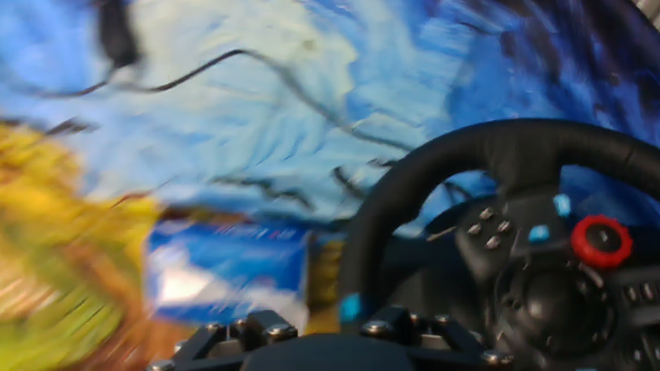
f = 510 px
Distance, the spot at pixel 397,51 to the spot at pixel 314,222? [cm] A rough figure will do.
17 centimetres

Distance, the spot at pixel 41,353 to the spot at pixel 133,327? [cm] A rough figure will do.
10 centimetres

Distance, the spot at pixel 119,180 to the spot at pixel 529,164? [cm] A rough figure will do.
34 centimetres

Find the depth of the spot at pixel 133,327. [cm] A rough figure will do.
50 centimetres

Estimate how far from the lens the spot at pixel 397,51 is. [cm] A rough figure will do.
41 centimetres

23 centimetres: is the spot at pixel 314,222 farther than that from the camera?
Yes

